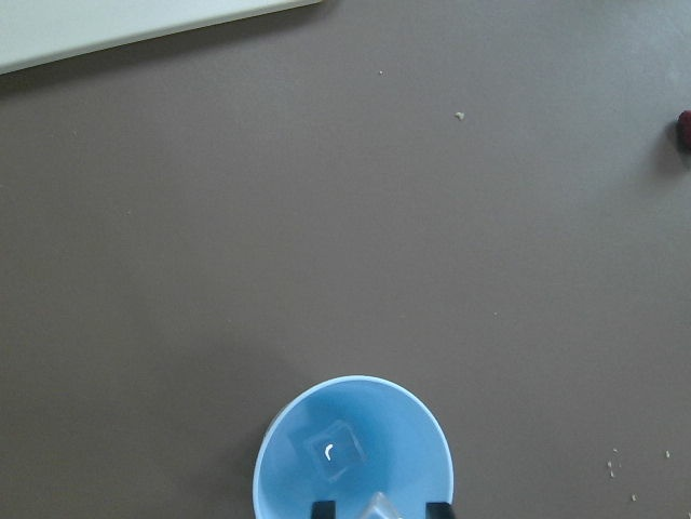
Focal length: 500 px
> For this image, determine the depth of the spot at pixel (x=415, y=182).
The spot at pixel (x=415, y=182) sits about 31.2 cm away.
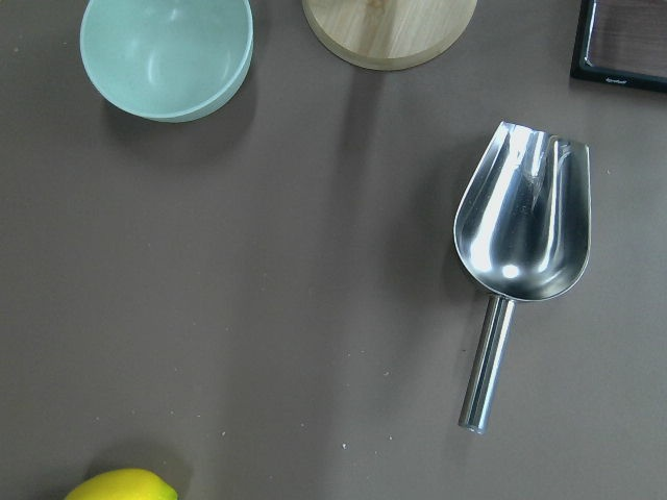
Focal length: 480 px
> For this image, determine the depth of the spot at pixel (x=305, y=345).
The spot at pixel (x=305, y=345) sits about 39.0 cm away.
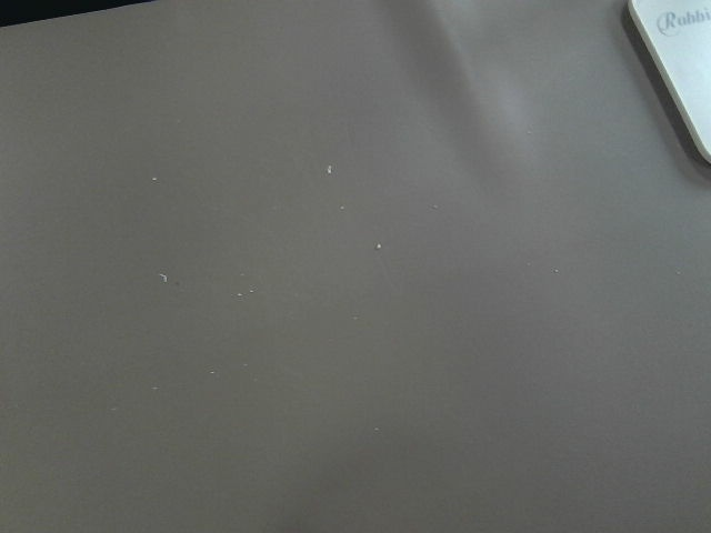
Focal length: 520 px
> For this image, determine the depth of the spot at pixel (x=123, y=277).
The spot at pixel (x=123, y=277) sits about 40.6 cm away.
